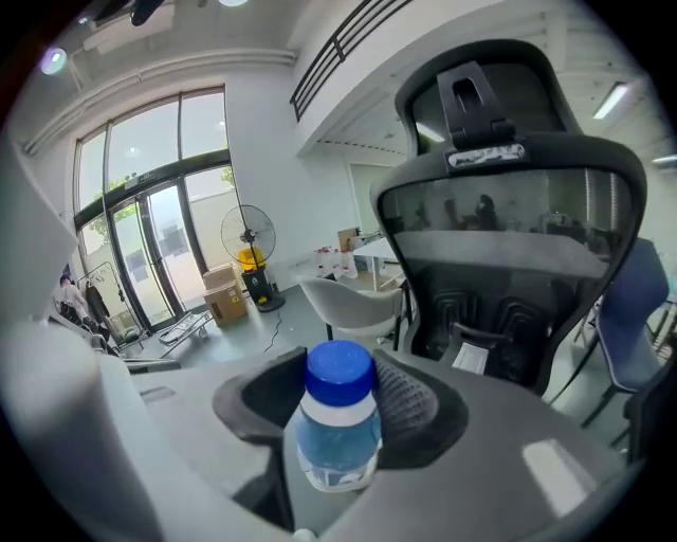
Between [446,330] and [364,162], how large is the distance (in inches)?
168.71

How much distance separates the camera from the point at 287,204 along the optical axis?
2.709 meters

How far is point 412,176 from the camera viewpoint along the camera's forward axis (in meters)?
0.235

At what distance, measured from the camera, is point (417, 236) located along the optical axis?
32.8cm

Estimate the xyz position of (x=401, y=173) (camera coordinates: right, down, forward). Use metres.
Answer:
(0.110, -0.175, 0.249)

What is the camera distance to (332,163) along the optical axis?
3.093 m

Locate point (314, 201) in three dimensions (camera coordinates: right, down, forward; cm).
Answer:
(-50.2, -137.6, 299.4)

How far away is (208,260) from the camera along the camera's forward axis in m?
2.358

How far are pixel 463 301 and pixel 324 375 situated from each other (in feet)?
1.314

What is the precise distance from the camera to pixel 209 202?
2240 millimetres

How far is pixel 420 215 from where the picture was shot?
289 mm

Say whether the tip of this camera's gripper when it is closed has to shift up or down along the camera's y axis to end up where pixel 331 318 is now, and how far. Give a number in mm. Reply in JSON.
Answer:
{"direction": "down", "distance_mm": 144}

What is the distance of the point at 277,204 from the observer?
2.619 meters

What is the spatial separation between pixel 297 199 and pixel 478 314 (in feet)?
10.164

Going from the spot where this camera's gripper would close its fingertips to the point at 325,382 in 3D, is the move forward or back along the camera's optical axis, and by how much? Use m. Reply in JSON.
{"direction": "back", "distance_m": 0.028}

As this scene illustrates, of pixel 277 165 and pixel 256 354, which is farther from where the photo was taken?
pixel 277 165

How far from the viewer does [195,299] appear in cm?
230.4

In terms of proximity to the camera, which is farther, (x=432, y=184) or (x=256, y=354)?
(x=256, y=354)

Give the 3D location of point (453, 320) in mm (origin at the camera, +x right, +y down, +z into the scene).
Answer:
(315, 137, 381)

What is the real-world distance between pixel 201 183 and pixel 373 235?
11.460 ft

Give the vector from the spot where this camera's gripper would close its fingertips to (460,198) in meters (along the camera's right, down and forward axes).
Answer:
(0.201, -0.170, 0.102)

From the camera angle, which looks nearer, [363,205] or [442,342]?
[442,342]

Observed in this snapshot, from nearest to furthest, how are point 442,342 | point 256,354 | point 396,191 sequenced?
point 396,191 → point 442,342 → point 256,354

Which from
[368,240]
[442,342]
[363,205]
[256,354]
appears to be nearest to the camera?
[442,342]

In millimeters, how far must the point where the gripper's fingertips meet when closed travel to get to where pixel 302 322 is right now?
1724

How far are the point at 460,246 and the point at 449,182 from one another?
12.5 centimetres

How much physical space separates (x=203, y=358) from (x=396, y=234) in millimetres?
2092
